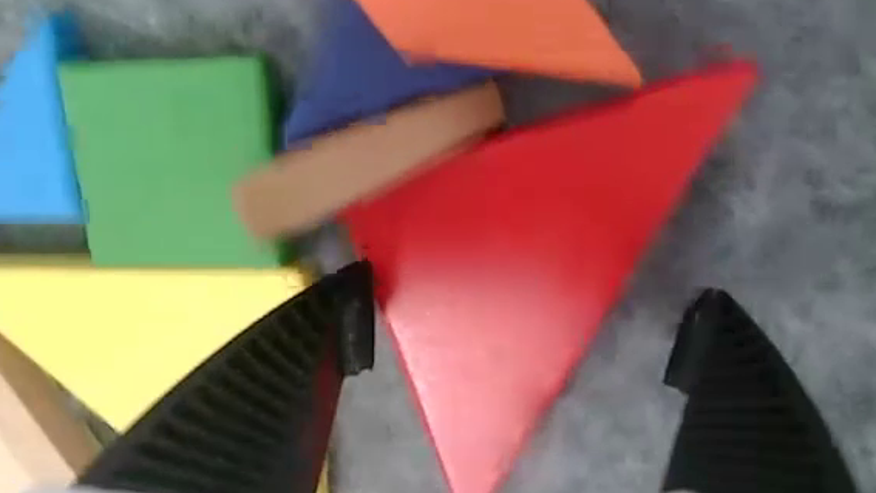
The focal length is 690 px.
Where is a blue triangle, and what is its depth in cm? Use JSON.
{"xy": [11, 175], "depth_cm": 12.3}
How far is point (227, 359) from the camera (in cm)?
9.6
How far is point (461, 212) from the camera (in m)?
0.114
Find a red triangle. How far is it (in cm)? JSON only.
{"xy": [501, 252], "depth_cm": 11.4}
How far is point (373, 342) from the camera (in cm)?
11.9
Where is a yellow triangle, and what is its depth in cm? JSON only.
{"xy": [118, 333], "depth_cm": 12.8}
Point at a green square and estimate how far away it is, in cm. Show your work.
Pixel: (169, 132)
Opposite edges: (163, 61), (182, 264)
Size in the image = √((182 − 163)² + (264 − 61)²) = 204 px
True size ≈ 3.5 cm
Distance = focal length × true size / size in the image = 690 × 3.5 / 204 = 11.8 cm
